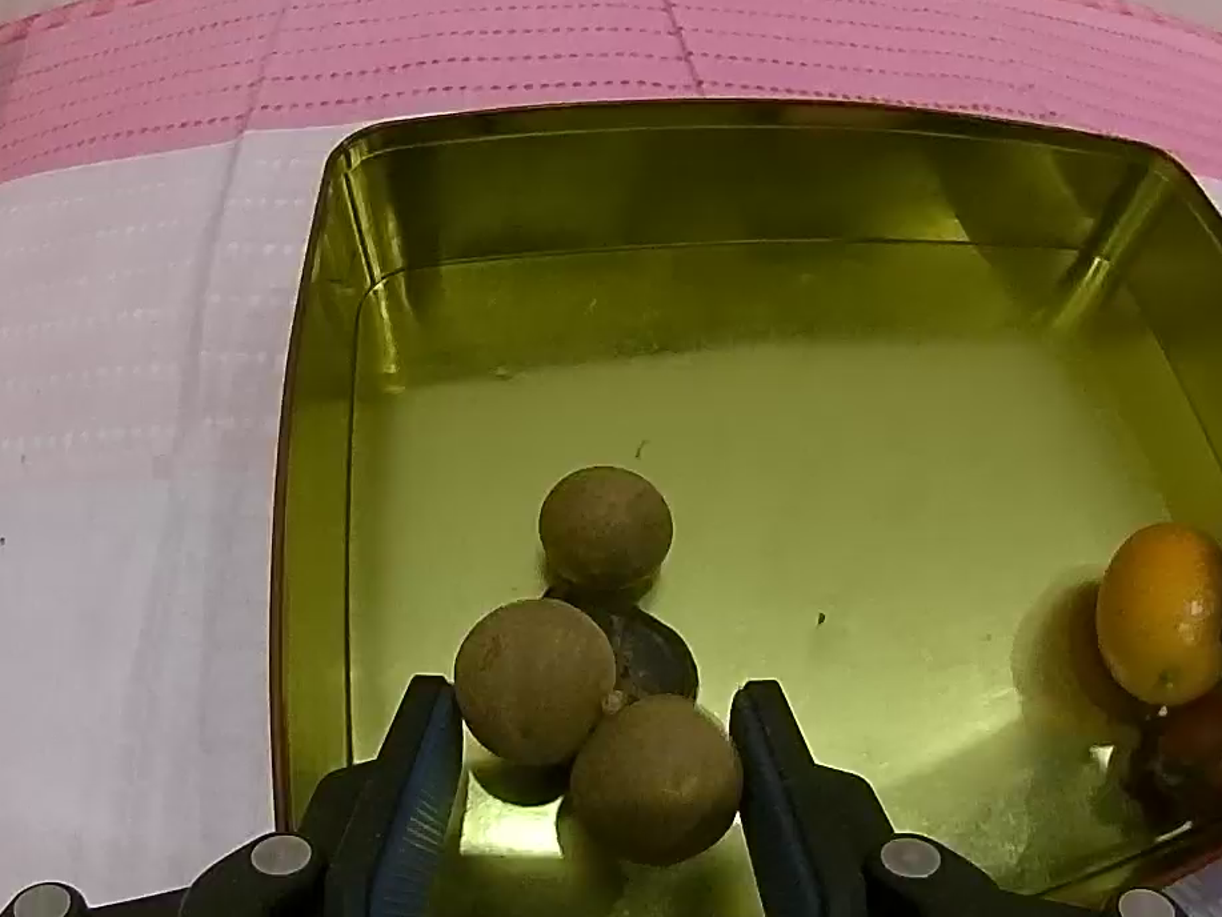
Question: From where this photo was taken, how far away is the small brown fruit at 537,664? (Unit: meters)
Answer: 0.109

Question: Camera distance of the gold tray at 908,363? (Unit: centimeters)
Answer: 20.1

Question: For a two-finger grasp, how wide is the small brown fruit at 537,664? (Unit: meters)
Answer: 0.021

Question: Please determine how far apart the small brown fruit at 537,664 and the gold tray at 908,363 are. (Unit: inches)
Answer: 5.5

